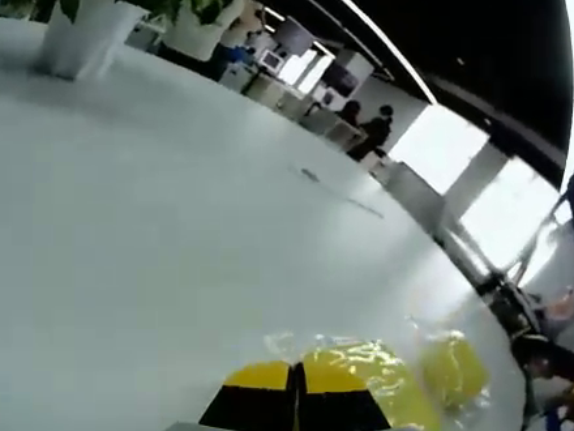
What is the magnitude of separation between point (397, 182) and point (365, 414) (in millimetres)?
1658

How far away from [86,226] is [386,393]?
0.195 metres

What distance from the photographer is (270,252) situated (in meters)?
0.241

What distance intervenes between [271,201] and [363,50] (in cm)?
655.0

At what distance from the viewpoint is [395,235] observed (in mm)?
594

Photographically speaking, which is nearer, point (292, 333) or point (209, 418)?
point (209, 418)

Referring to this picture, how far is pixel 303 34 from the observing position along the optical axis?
9.451 feet

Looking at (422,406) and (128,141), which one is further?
(128,141)

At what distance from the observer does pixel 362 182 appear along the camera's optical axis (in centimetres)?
88.1

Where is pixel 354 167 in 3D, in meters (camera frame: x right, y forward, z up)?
(0.262, 1.055, 0.188)

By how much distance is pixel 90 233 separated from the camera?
137 millimetres

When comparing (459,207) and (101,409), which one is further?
(459,207)

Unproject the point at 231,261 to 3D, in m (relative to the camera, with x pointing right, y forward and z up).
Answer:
(-0.041, 0.199, -0.034)

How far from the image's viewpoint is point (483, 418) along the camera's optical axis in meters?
0.199

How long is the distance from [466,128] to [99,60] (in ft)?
18.987

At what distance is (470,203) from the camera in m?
4.134

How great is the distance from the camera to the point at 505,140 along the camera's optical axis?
3.659 meters
